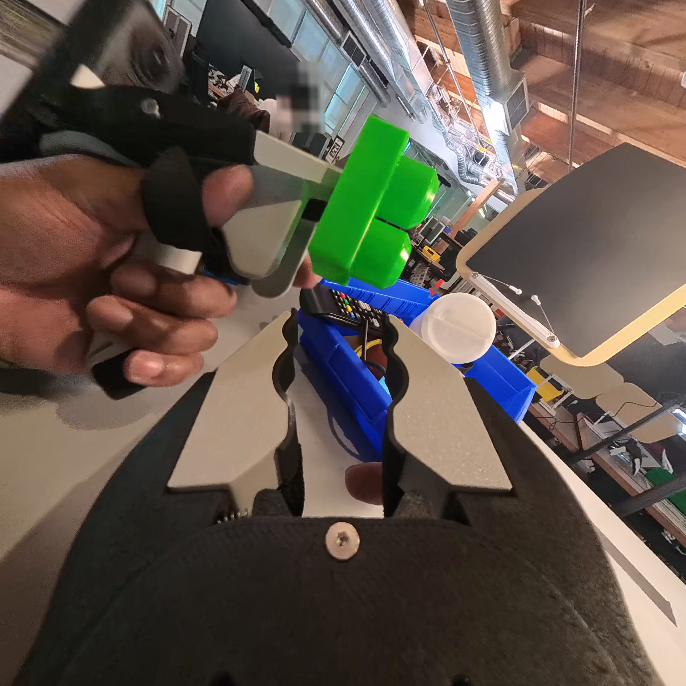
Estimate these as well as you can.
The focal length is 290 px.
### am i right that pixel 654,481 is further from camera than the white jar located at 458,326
Yep

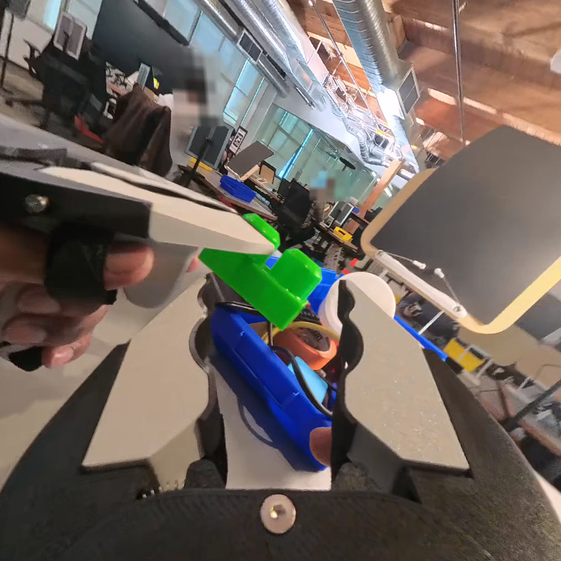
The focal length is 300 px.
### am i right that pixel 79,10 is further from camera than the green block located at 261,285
Yep

